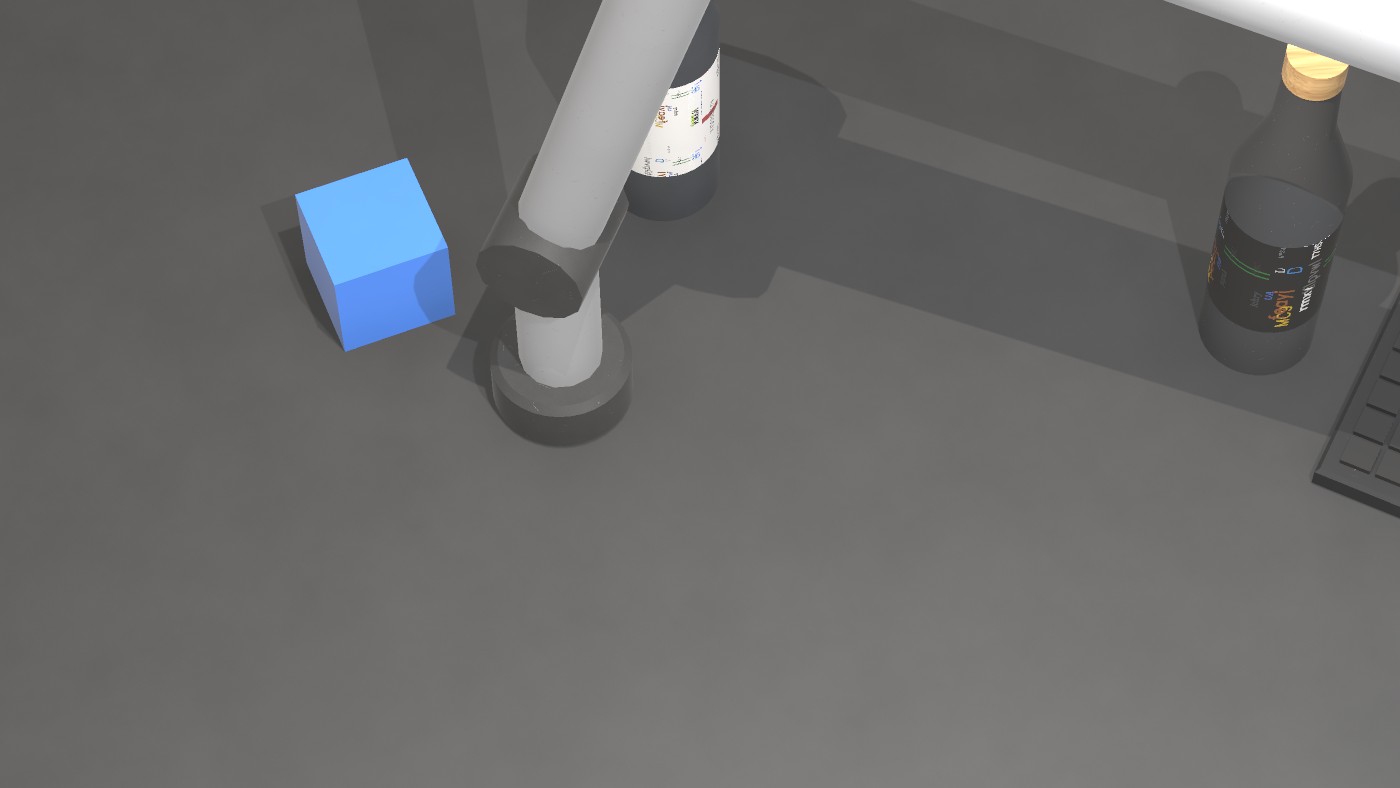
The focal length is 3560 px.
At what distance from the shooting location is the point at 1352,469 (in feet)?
5.892

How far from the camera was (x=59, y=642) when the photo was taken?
1.761m

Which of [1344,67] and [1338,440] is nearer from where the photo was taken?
[1344,67]

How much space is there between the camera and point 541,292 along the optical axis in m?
1.711

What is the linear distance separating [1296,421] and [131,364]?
1.977 feet

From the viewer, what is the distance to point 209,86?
6.388 feet

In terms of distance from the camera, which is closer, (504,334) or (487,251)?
(487,251)

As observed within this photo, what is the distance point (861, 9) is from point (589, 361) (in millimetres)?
306

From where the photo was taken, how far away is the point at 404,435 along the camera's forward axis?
182.5cm

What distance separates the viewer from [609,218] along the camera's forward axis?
5.624 ft

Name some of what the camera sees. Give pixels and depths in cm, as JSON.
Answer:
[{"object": "cube", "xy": [376, 254], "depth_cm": 181.2}]

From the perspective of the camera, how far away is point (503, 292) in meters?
1.725

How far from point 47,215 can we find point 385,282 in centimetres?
20.9

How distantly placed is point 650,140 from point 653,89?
0.270 metres

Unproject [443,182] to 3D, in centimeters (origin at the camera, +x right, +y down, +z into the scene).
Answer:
(-13.8, -11.4, 191.2)

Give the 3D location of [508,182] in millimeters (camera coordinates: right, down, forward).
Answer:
(-103, -114, 1911)

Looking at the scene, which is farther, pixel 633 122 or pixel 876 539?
pixel 876 539

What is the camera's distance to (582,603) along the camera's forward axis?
1.772 m
